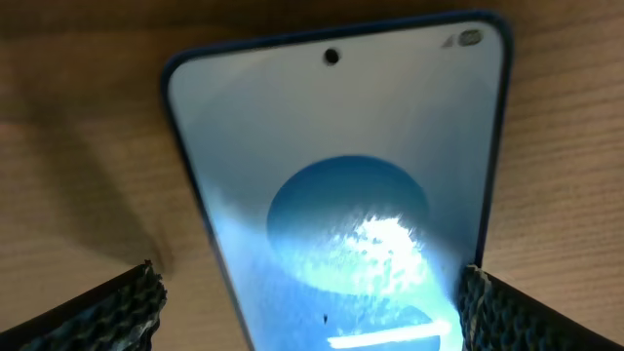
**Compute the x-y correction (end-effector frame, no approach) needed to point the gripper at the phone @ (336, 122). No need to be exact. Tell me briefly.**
6 millimeters right and 50 millimeters up.

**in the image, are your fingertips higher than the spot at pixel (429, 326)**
Yes.

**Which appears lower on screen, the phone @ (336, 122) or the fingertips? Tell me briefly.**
In the 2D image, the fingertips appear lower than the phone @ (336, 122).

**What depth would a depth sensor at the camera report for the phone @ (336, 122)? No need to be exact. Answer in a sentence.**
It's roughly 78 millimeters from the lens.

